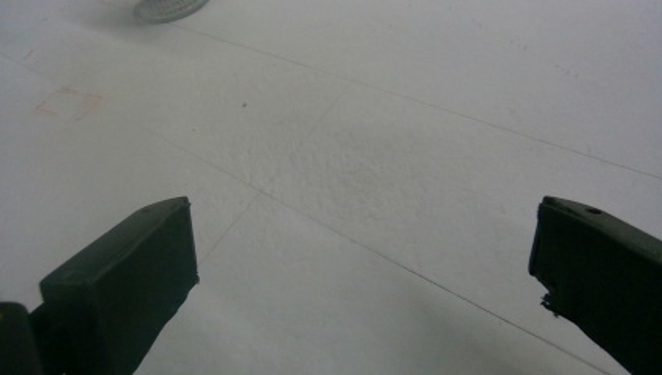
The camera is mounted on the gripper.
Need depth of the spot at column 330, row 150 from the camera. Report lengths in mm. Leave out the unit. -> 185
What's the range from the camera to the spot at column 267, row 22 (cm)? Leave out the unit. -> 26.0
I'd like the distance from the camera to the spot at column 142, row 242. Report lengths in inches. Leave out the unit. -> 2.7
